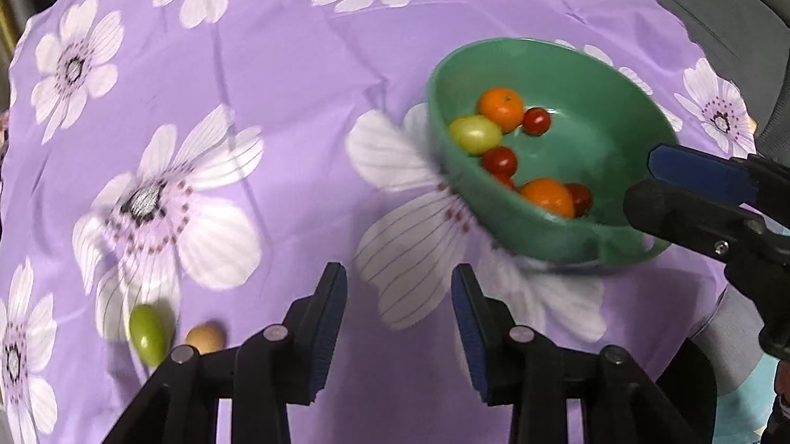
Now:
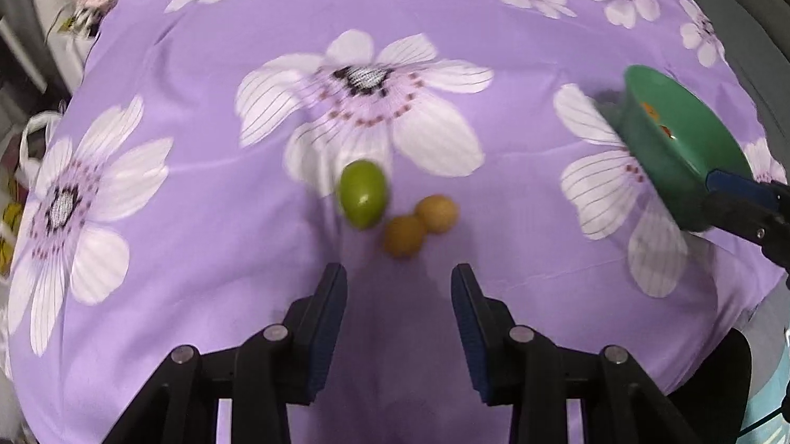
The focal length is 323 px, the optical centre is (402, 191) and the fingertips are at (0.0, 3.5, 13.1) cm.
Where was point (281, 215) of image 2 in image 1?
[101, 366]
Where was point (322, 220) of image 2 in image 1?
[129, 364]
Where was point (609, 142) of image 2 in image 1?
[419, 183]
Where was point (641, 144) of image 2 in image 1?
[461, 177]
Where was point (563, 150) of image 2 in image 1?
[358, 213]
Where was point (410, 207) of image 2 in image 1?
[185, 337]
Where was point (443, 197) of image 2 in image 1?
[213, 320]
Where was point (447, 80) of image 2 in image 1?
[215, 174]
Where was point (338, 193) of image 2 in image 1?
[131, 337]
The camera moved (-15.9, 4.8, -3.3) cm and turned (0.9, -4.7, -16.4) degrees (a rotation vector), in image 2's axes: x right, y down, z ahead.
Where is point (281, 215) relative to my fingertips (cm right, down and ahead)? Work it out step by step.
Match in image 1: (101, 366)
Lens distortion: too large to triangulate
Estimated depth ≈ 17.2 cm
Right of the camera ≈ -6.8 cm
Down from the camera ≈ 1.3 cm
Offset = (right, down, depth) - fingertips = (-6.8, 1.3, 17.2) - (0.0, 3.5, 13.1) = (-6.8, -2.2, 4.1) cm
Is that point where the fingertips would close? no
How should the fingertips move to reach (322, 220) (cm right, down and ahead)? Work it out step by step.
Match in image 1: (129, 364)
Lens distortion: too large to triangulate
Estimated depth ≈ 18.7 cm
Right of the camera ≈ -4.8 cm
Down from the camera ≈ 1.7 cm
Offset = (right, down, depth) - fingertips = (-4.8, 1.7, 18.7) - (0.0, 3.5, 13.1) = (-4.8, -1.8, 5.6) cm
Is that point where the fingertips would close? no
